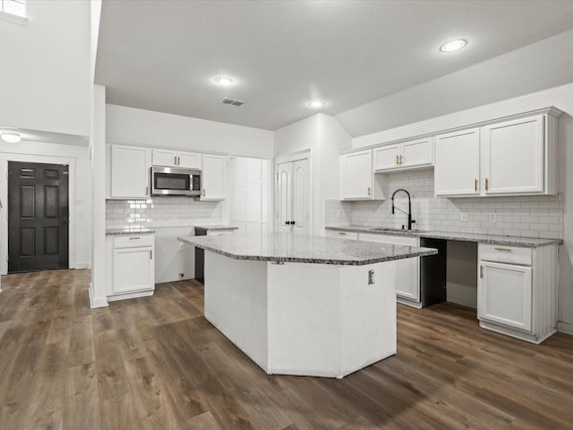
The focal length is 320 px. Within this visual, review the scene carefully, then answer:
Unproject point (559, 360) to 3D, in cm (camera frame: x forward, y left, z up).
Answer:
(259, -211, -113)

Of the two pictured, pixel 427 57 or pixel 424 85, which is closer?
pixel 427 57

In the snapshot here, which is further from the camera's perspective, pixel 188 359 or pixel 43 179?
pixel 43 179

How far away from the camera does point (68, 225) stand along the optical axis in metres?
6.14

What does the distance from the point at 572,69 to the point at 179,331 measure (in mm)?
4333

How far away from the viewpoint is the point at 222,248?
2.36m

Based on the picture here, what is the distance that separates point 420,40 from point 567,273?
8.46 ft

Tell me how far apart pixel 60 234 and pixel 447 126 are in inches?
270

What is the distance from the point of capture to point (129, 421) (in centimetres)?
173

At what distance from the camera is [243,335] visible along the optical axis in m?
2.61

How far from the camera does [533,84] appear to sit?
3.29m

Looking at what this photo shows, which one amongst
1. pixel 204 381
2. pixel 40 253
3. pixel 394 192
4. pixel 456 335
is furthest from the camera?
pixel 40 253

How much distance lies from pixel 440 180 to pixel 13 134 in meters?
6.38

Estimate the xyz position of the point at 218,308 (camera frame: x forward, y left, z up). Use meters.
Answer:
(3.08, 0.66, -0.90)

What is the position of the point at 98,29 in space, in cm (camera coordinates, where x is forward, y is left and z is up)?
(261, 157, 154)

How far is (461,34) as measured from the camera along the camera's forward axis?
9.05 ft

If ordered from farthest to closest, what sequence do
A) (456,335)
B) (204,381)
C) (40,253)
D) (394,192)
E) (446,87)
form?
(40,253)
(394,192)
(446,87)
(456,335)
(204,381)

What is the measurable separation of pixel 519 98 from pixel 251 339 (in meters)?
3.62

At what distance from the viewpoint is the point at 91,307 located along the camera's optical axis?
3745 millimetres

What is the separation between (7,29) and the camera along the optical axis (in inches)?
187

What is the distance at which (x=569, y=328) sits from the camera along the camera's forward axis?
3145 millimetres

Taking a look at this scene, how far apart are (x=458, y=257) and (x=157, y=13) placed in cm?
404

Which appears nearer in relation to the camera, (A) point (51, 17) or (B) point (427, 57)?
(B) point (427, 57)
